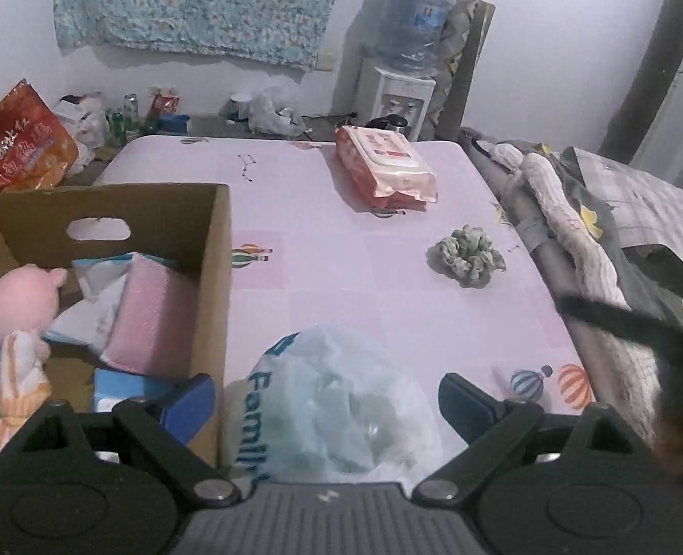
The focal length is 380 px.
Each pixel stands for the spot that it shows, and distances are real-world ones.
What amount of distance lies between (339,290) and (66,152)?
1.329 meters

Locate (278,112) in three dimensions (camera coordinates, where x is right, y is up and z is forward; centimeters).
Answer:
(-27.6, 74.6, 159.5)

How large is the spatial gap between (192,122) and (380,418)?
5.628 ft

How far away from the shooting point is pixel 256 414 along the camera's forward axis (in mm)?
219

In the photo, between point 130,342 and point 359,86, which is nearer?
point 130,342

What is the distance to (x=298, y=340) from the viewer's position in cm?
24.6

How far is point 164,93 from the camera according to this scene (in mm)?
1479

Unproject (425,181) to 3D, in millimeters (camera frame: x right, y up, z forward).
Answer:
(118, 136, 519)

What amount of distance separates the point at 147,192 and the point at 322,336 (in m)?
0.205

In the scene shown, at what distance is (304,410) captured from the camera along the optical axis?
21.4 centimetres

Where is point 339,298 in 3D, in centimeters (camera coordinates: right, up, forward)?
(-0.2, -2.2, 39.9)

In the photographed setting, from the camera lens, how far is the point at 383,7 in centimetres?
132.7

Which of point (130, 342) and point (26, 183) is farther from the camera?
point (26, 183)

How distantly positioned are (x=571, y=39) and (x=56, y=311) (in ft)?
7.895

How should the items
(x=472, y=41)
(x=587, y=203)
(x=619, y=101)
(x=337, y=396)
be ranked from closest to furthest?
(x=337, y=396) → (x=587, y=203) → (x=472, y=41) → (x=619, y=101)

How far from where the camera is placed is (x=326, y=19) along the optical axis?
1.382 m

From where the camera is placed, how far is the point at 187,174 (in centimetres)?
51.3

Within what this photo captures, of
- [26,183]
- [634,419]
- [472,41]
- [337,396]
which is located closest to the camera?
[337,396]

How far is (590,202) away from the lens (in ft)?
1.730

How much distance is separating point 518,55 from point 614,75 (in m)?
0.835

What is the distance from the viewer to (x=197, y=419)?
0.113 m

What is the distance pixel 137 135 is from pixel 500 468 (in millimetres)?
1766

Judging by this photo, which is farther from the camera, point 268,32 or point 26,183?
point 268,32
